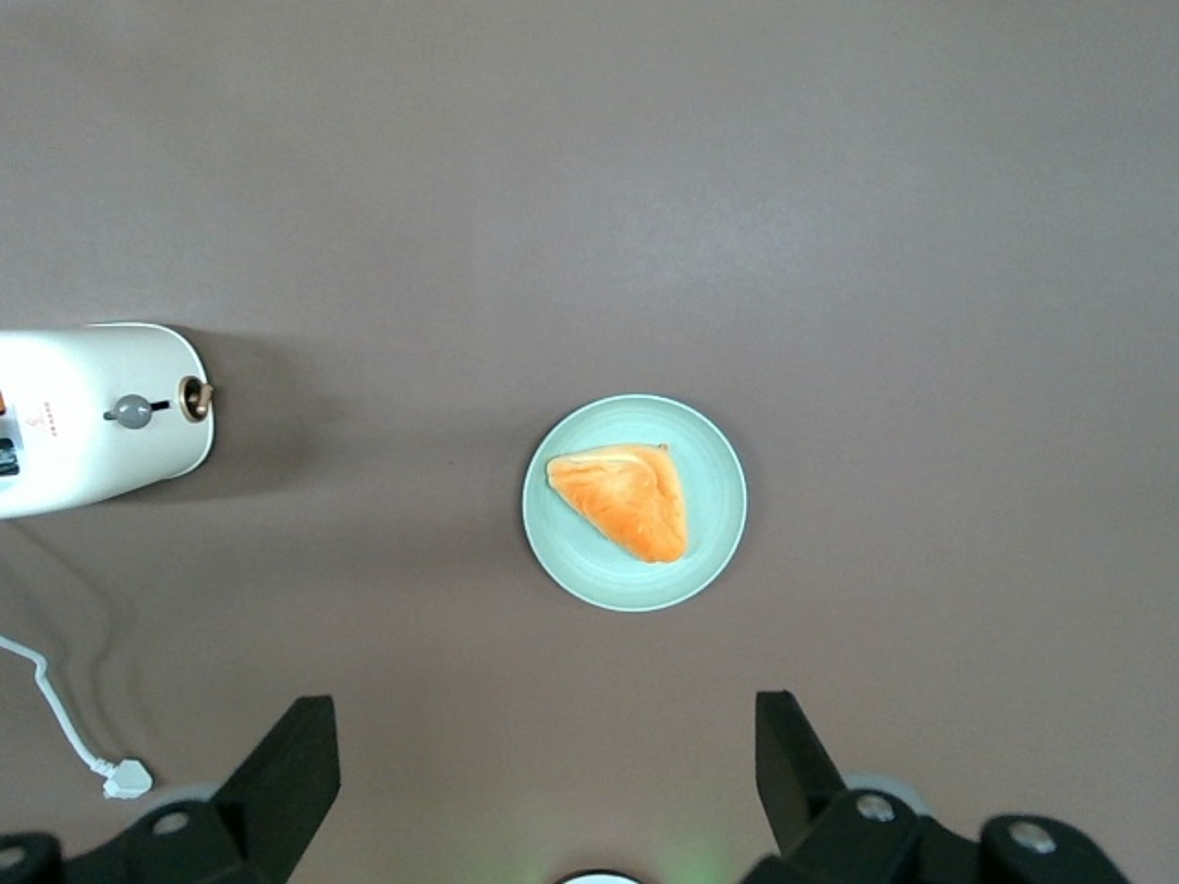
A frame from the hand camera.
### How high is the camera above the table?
roughly 25.1 inches

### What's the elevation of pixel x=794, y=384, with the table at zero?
roughly 0.0 inches

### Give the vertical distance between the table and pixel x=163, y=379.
roughly 2.9 inches

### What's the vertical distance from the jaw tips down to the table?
roughly 19.4 inches

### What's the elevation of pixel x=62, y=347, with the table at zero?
roughly 5.9 inches

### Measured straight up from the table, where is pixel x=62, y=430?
roughly 6.4 inches

